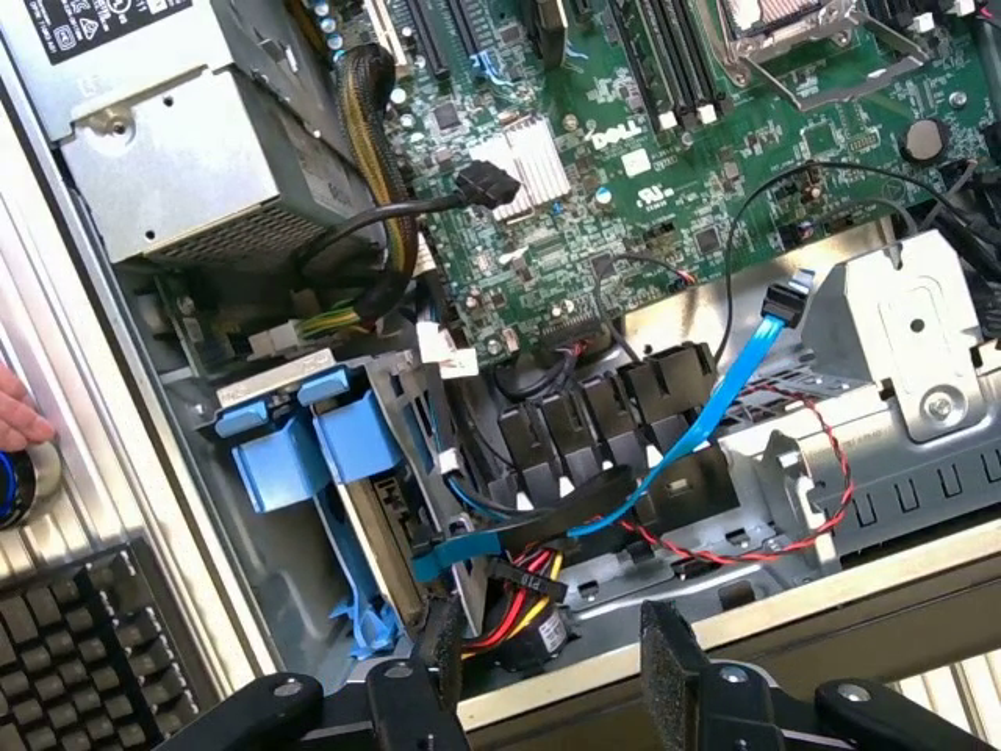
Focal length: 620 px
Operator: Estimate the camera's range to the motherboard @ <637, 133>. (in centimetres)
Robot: About 33.6 centimetres.
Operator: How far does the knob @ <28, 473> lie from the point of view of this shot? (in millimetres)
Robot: About 371 millimetres.
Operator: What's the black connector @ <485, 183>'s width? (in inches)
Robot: About 1.0 inches.
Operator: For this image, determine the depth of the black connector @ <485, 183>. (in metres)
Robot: About 0.274 metres.
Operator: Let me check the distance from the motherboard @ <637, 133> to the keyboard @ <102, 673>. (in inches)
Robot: About 17.4 inches.
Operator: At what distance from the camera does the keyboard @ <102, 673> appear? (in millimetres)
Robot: About 365 millimetres.
